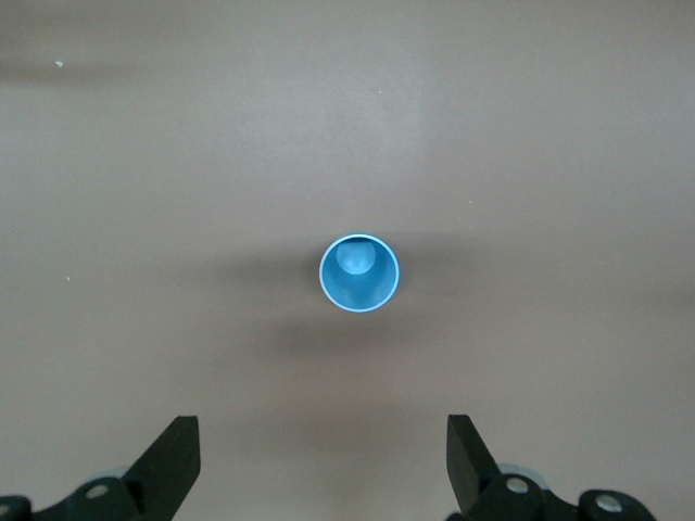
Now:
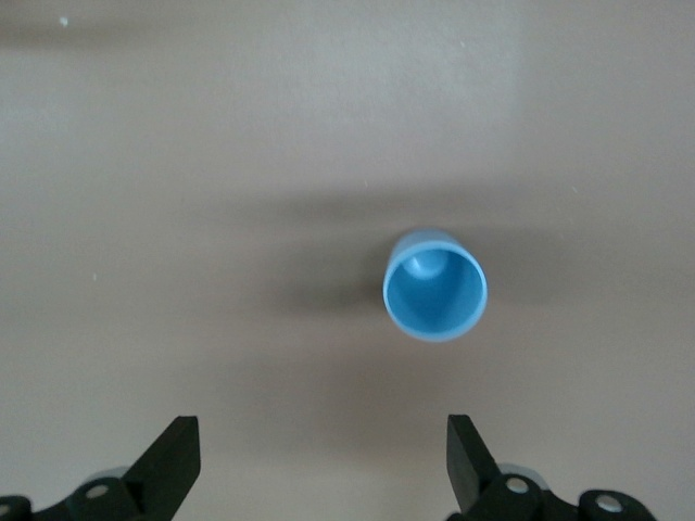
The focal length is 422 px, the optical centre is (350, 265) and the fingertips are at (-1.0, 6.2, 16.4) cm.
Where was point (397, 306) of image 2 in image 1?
[333, 289]
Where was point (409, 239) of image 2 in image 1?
[342, 238]
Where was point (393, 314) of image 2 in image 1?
[328, 293]
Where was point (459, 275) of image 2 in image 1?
[383, 266]
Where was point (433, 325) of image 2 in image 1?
[362, 302]
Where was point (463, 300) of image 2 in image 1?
[385, 282]
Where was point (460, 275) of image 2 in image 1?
[384, 266]
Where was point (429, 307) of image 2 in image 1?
[359, 291]
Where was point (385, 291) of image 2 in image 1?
[321, 272]
